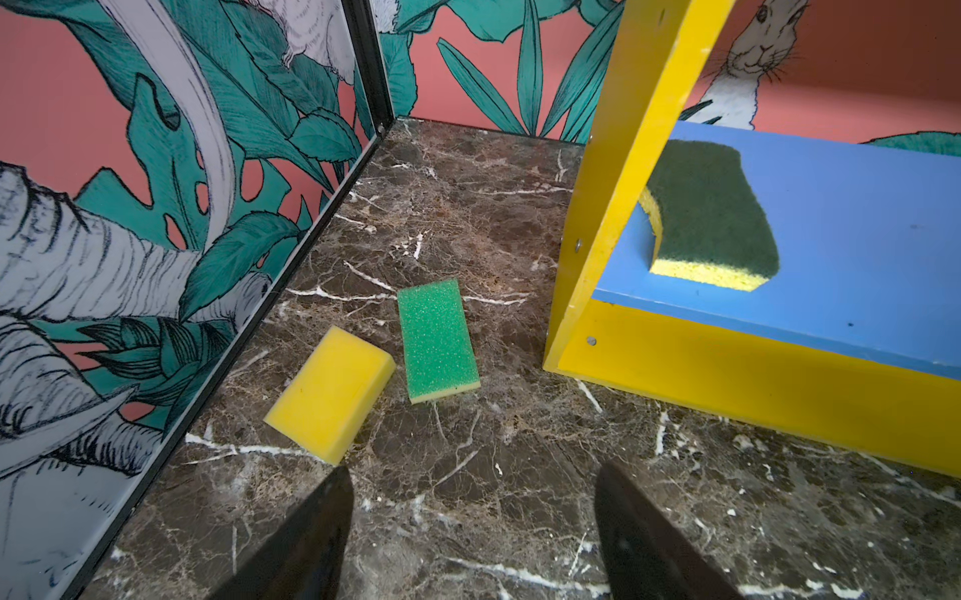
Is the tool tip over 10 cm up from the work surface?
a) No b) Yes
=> b
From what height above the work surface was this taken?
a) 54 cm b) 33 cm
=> b
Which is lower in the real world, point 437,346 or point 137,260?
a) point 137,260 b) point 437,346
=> b
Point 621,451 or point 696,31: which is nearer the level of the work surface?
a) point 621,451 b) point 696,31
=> a
